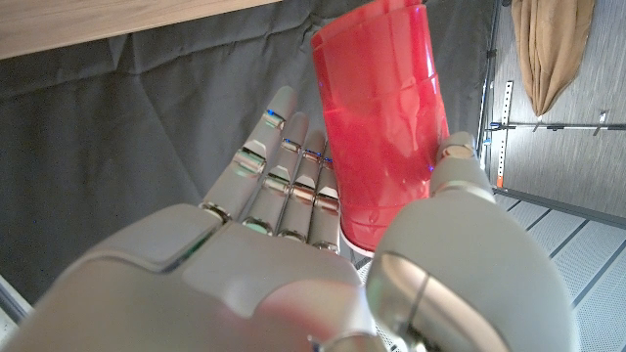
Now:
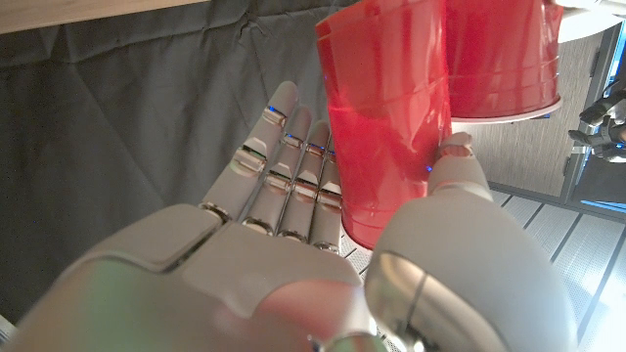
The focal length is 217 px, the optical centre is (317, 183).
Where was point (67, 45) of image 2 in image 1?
[134, 55]
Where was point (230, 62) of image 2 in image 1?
[290, 69]
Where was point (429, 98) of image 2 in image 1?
moved
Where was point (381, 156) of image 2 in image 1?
moved
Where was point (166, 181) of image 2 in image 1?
hidden
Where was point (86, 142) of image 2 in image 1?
[145, 156]
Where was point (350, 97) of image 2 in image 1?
moved
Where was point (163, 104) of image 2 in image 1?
[221, 116]
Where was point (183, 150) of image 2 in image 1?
hidden
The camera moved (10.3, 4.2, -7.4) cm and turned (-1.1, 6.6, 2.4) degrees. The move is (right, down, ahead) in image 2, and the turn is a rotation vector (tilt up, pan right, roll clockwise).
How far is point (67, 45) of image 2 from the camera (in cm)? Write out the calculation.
Same point in image 1: (134, 55)
Lens distortion: small, but non-square pixels can throw off triangulation
Depth by eye ≈ 43.8 cm
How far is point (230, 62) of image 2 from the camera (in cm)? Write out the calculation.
Same point in image 1: (290, 69)
Lens distortion: small, but non-square pixels can throw off triangulation
Depth by eye ≈ 60.8 cm
